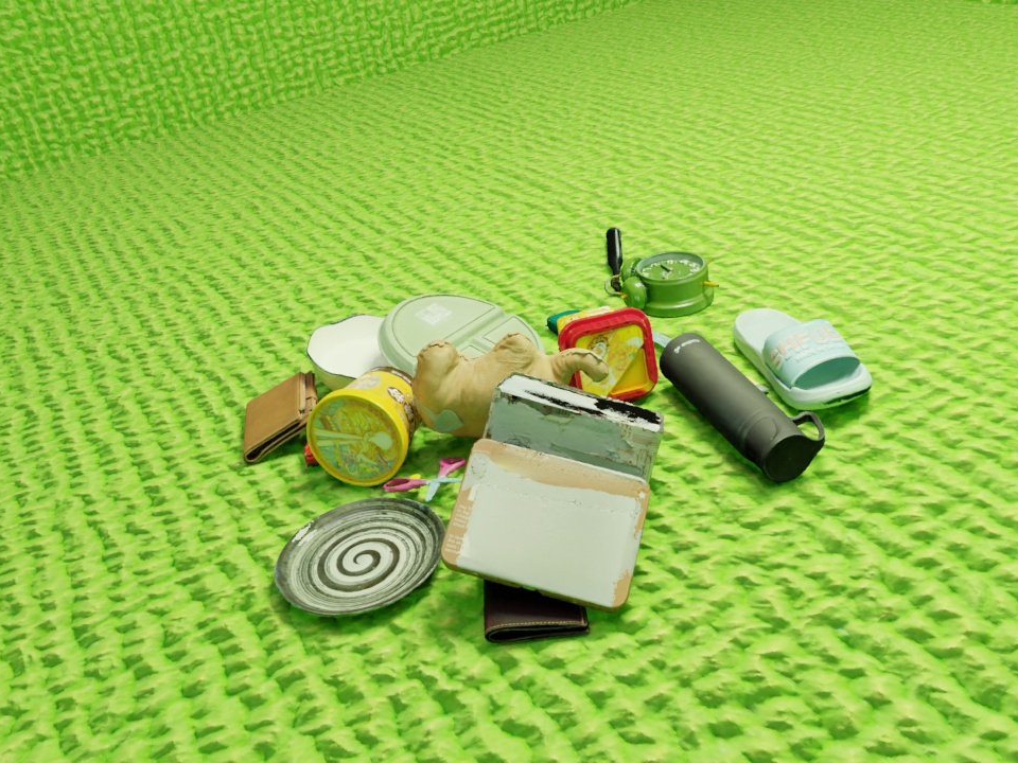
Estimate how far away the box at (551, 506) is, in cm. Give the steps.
Edges: (576, 388), (523, 588)
Physical span across the view ~ 20.5 cm
Span in the image = sqrt((576 - 523)**2 + (588 - 388)**2) = 207 px
Focal length ~ 970 px
Depth = focal length * physical span / span in the image = 970 * 20.5 / 207 = 96.1 cm
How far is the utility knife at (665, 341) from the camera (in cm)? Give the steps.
Edges: (651, 335), (767, 392)
Physical span across the view ~ 16.4 cm
Span in the image = sqrt((767 - 651)**2 + (392 - 335)**2) = 129 px
Depth = focal length * physical span / span in the image = 970 * 16.4 / 129 = 123.3 cm
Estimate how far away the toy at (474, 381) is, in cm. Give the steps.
Edges: (412, 391), (609, 371)
Physical span across the view ~ 22.9 cm
Span in the image = sqrt((609 - 412)**2 + (391 - 371)**2) = 198 px
Depth = focal length * physical span / span in the image = 970 * 22.9 / 198 = 112.2 cm
